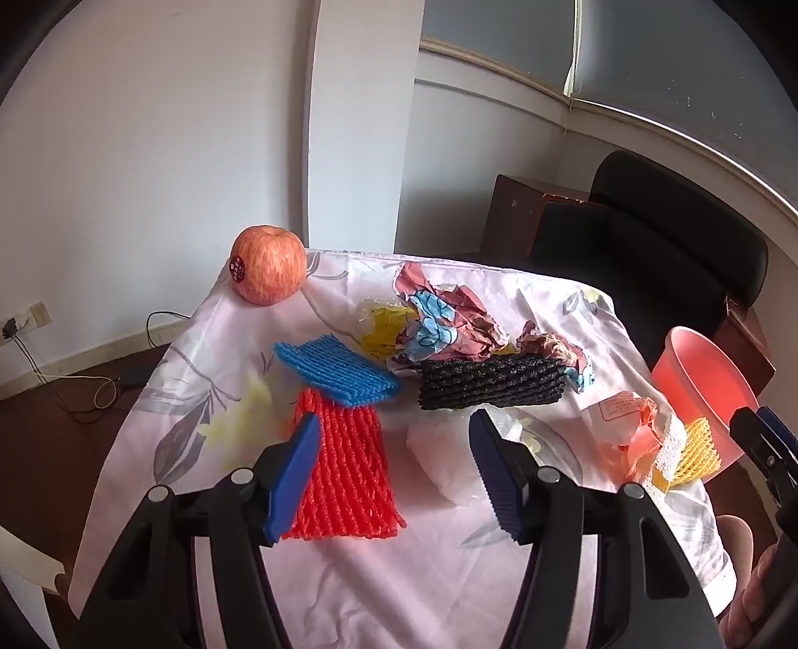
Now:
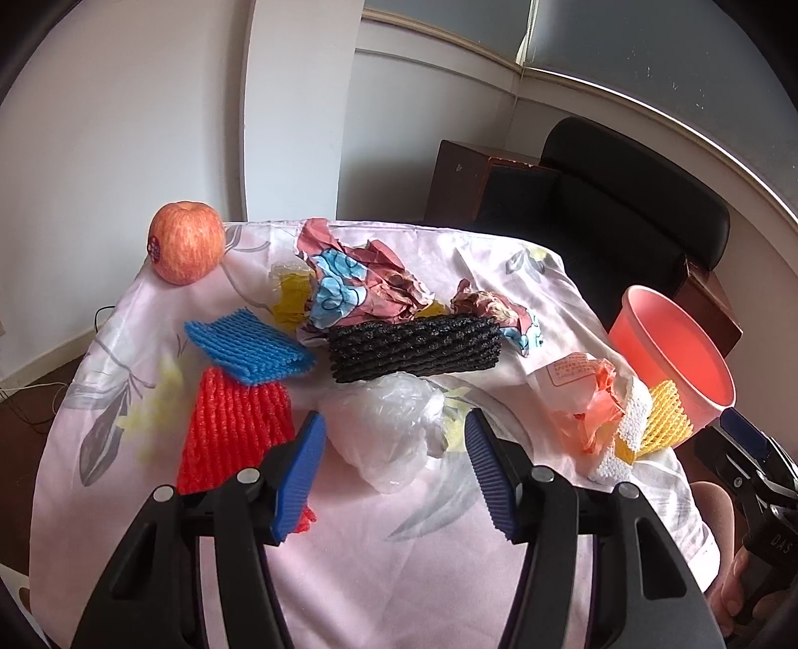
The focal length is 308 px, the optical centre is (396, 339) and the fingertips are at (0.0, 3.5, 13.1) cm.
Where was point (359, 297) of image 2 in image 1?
[452, 336]
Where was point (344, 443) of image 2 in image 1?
[433, 463]
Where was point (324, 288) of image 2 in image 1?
[425, 328]
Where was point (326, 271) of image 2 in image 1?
[423, 311]
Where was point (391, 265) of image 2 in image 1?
[476, 309]
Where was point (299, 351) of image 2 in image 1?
[391, 380]
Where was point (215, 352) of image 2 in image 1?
[311, 374]
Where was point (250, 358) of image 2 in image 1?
[348, 383]
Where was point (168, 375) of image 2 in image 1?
[255, 390]
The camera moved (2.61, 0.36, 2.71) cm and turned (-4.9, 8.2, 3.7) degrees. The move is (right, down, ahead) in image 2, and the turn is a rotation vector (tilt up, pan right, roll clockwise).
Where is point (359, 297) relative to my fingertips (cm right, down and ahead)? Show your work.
Match in image 1: (452, 336)
Lens distortion: small
With the camera's turn undone = (452, 336) rotated by (4.9, -8.2, -3.7) degrees = (406, 308)
Shift in x = 406 − 359 = 47 px
Pixels from centre = 406 − 396 = 10 px
Depth = (focal length × move right − pixels from centre × move ahead) / shift = (308 × 2.61 − 10 × 2.71) / 47 = (803.88 − 27.1) / 47 = 776.78 / 47 = 16.5 cm
Right of the camera = (x − centre x) × depth / focal length = (359 − 396) × 16.5 / 308 = -2.0 cm
Down from the camera = (y − centre y) × depth / focal length = (297 − 339) × 16.5 / 308 = -2.2 cm
Offset = (right, down, depth) − fingertips = (-2.0, -2.2, 16.5) − (0.0, 3.5, 13.1) = (-2.0, -5.7, 3.4) cm
If I closed now, would that point be between the fingertips? no
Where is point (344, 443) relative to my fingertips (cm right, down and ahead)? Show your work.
Match in image 1: (433, 463)
Lens distortion: too large to triangulate
Depth by eye ≈ 13.9 cm
Right of the camera ≈ -2.5 cm
Down from the camera ≈ 5.0 cm
Offset = (right, down, depth) − fingertips = (-2.5, 5.0, 13.9) − (0.0, 3.5, 13.1) = (-2.5, 1.5, 0.8) cm
If I closed now, would that point be between the fingertips? maybe
